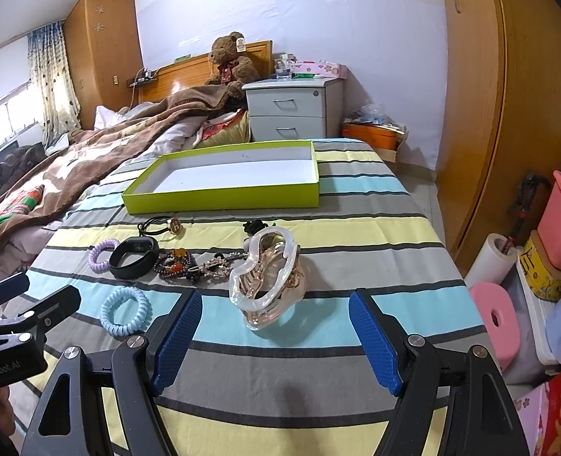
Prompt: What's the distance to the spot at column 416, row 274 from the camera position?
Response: 19.2cm.

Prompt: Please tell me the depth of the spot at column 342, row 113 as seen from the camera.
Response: 123.9cm.

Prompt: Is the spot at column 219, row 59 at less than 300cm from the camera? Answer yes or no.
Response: Yes.

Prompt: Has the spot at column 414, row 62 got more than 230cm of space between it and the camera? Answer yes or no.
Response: No.

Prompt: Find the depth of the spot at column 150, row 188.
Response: 36.2cm.

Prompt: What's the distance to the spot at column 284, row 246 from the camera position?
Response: 19.2cm.

